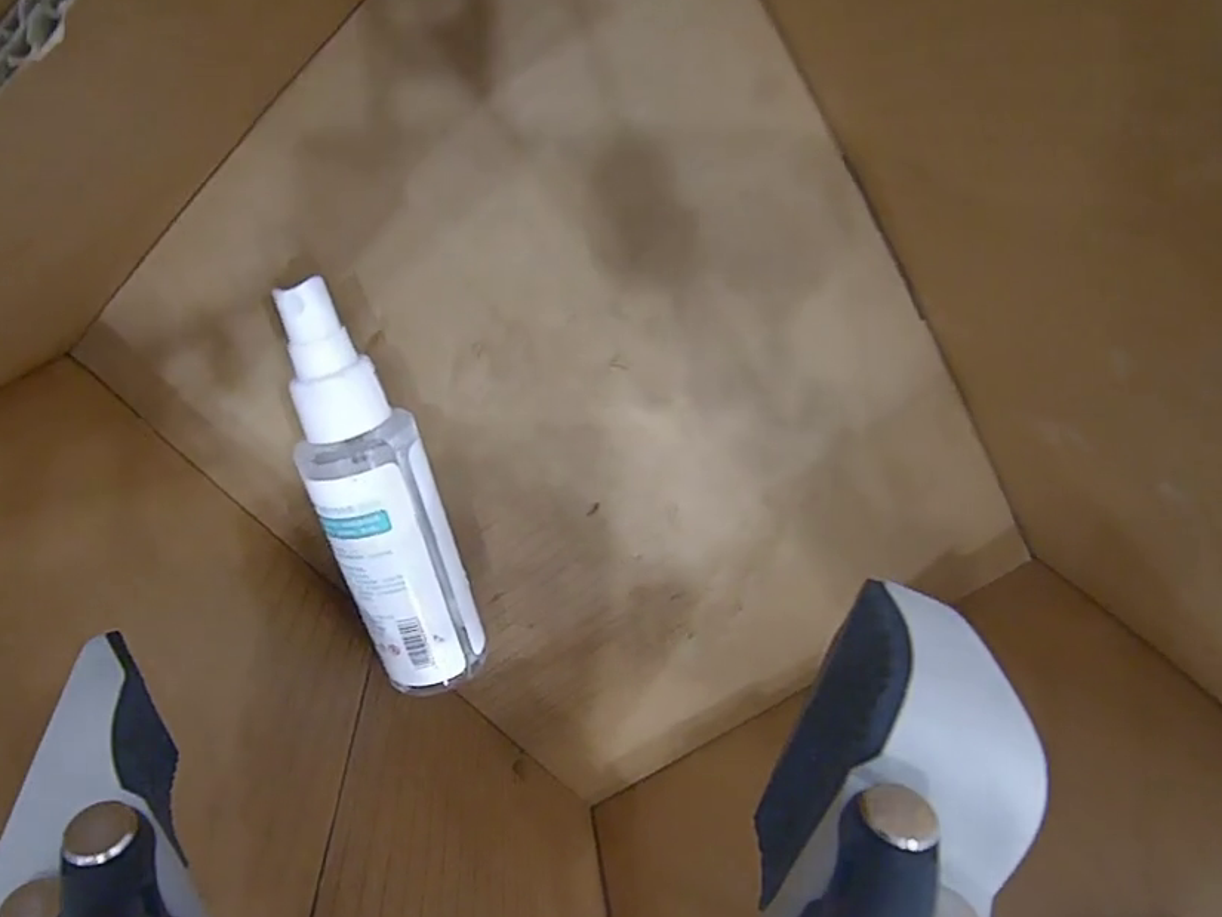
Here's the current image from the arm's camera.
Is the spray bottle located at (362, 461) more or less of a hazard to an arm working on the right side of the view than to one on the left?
Less.
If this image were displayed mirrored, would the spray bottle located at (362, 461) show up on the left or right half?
Right.
